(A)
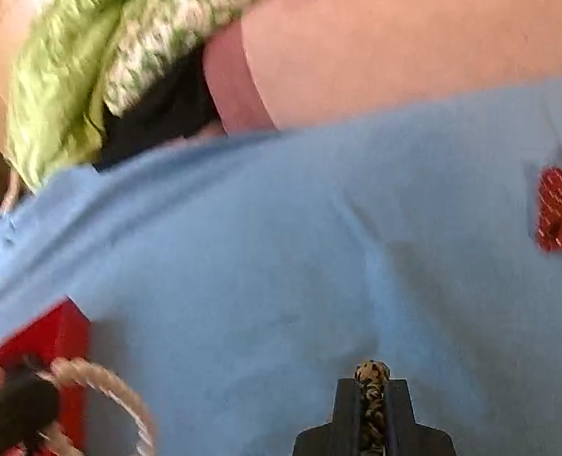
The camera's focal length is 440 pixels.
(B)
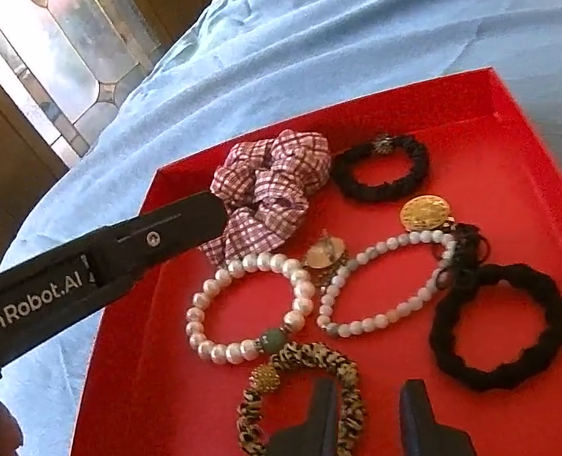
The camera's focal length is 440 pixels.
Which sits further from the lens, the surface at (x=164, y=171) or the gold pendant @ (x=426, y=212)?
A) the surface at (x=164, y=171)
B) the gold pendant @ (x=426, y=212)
A

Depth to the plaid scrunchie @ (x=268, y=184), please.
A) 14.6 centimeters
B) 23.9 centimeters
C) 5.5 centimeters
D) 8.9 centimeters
B

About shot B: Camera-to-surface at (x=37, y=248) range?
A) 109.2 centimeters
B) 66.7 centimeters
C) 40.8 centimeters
C

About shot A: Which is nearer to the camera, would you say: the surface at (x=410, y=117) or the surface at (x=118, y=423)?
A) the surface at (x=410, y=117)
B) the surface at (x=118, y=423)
B

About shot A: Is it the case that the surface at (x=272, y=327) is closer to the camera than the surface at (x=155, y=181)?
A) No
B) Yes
B

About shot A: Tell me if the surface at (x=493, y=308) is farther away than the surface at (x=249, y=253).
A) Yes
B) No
B

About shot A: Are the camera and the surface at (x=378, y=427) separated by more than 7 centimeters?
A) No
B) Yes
B

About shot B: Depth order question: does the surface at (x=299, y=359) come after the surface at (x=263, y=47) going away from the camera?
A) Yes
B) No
B

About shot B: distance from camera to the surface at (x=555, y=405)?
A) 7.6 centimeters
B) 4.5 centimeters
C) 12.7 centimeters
C

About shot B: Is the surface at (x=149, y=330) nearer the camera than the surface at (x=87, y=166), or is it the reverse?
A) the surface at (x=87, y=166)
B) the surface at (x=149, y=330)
B

